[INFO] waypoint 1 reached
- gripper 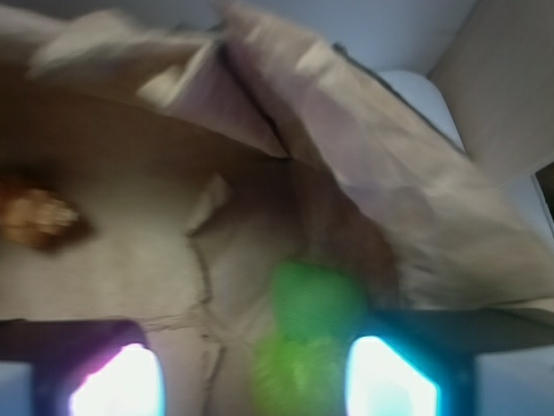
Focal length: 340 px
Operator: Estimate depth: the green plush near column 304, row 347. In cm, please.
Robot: 11.5 cm.
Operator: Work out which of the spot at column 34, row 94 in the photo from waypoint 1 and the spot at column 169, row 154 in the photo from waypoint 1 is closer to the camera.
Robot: The spot at column 34, row 94 in the photo from waypoint 1.
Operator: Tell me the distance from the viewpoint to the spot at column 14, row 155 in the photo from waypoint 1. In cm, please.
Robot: 14.8 cm.
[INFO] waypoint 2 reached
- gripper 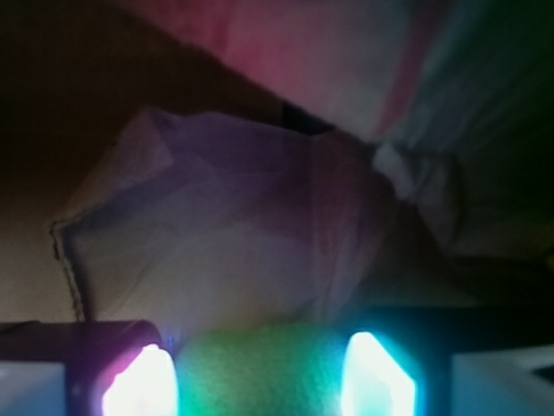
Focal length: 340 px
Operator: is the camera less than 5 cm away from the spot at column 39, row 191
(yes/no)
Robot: No.
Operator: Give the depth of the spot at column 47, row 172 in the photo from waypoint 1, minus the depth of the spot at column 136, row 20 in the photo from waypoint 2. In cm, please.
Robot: 7.4 cm.
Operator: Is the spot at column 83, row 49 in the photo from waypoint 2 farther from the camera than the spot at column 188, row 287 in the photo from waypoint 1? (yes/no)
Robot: No.
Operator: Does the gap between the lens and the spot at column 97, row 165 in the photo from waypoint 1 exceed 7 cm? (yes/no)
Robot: Yes.
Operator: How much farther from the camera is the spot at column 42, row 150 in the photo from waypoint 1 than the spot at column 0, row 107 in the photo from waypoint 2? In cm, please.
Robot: 7.7 cm.
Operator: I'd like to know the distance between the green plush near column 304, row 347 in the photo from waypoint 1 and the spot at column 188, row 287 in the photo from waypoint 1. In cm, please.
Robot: 6.1 cm.
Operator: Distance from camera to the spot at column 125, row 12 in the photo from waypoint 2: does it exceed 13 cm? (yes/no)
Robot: No.
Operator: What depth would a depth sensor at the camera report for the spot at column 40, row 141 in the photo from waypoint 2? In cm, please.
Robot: 7.5 cm.
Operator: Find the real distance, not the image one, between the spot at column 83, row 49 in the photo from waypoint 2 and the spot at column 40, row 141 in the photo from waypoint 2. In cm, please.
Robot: 2.6 cm.
